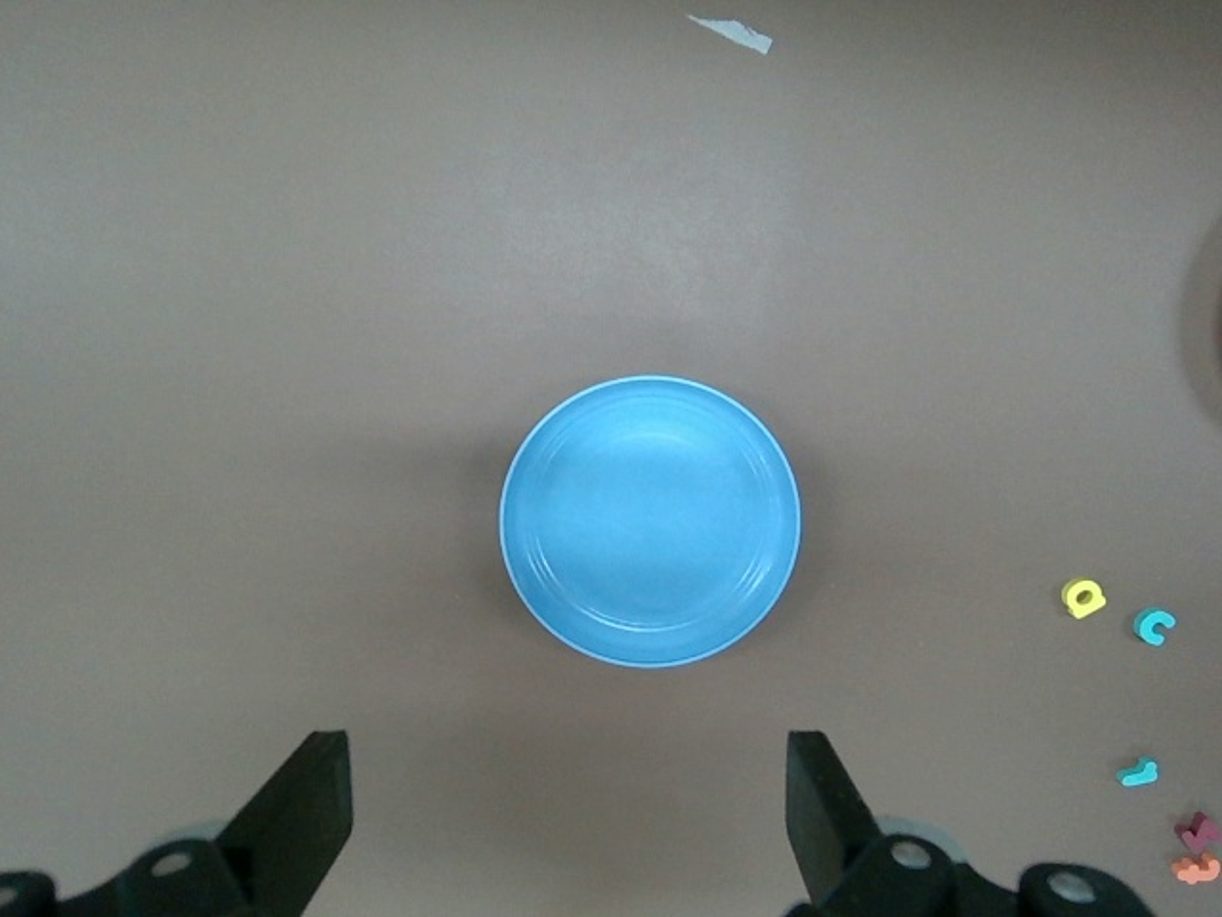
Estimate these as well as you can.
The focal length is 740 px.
For my lab report, what is the width of the blue plate (meters)? Format: JSON

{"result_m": 0.197}

Camera-to-blue plate range (meters)? Format: JSON

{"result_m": 0.509}

